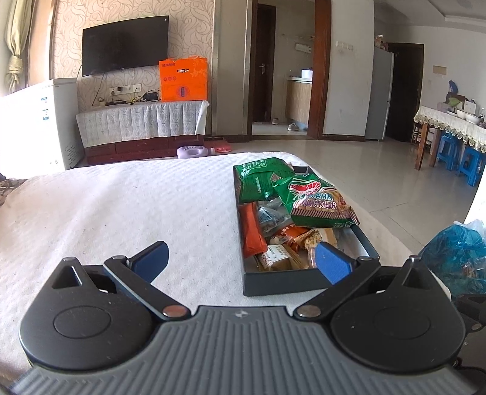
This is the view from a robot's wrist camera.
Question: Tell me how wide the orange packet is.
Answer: 2.9 centimetres

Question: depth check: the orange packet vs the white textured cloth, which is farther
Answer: The white textured cloth

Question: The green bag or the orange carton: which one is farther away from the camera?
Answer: The orange carton

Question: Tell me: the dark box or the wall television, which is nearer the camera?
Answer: The dark box

